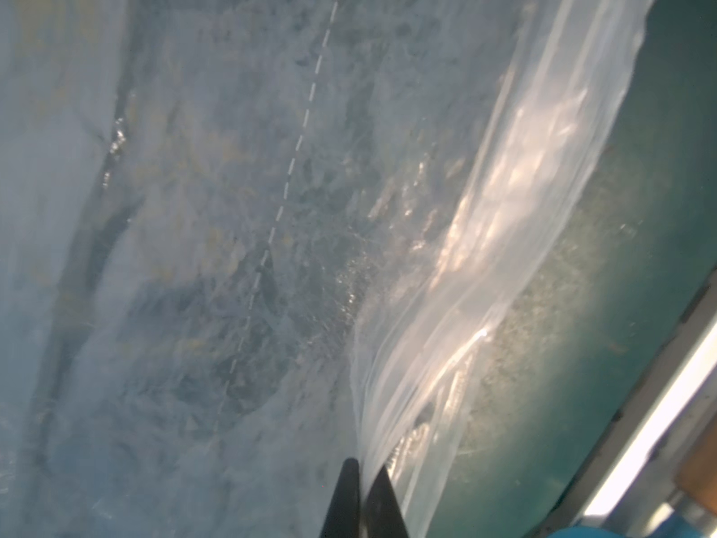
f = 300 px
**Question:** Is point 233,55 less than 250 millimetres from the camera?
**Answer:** yes

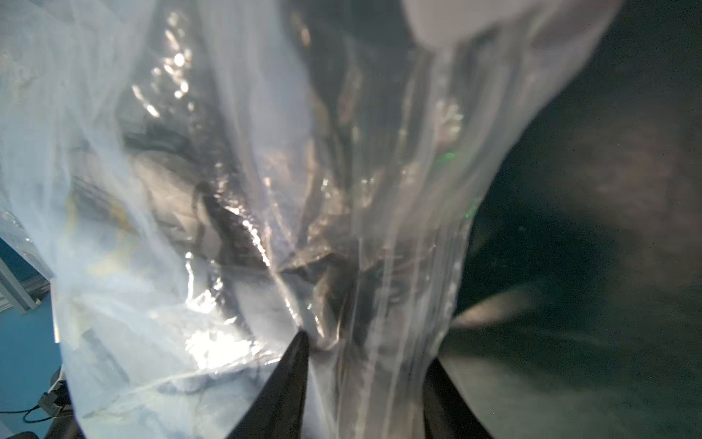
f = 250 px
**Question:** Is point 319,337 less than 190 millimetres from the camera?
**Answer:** yes

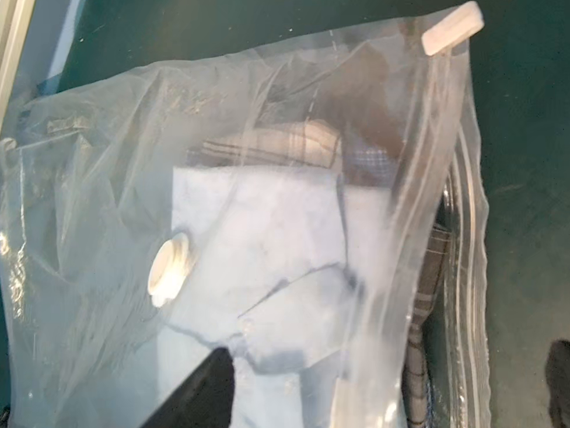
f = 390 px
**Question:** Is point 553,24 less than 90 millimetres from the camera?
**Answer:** no

